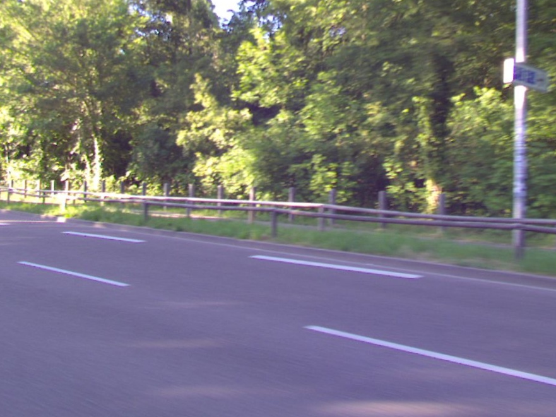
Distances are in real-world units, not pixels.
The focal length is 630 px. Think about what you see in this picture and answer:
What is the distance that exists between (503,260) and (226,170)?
43.1 ft

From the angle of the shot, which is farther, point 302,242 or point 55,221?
point 55,221

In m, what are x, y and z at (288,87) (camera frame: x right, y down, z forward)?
(0.46, -4.96, 26.20)

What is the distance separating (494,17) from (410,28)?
250cm

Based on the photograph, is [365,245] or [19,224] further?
[19,224]

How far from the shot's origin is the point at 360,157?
20427mm

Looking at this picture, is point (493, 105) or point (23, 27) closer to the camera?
point (493, 105)

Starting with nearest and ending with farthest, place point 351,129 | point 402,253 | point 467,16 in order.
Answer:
point 402,253 → point 467,16 → point 351,129

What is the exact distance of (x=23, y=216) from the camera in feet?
66.4

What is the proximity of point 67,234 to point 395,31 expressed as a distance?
9.93m

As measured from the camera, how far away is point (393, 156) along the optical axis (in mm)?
17654

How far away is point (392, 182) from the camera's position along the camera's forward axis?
1963 cm

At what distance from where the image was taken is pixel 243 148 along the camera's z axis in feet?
72.0

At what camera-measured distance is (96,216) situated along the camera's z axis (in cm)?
1682

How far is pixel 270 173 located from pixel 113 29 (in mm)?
11675

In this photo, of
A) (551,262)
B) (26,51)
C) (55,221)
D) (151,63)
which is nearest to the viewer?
(551,262)

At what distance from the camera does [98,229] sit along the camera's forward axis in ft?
50.4

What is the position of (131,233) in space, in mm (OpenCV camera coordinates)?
(-3348, 533, 14500)

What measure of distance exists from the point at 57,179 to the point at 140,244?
23.8m

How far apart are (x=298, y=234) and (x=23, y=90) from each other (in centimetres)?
1694

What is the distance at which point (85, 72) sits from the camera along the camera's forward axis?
26.1m

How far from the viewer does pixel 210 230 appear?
13.2 meters

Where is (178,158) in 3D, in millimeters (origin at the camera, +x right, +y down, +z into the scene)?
(-3890, -1908, 24657)
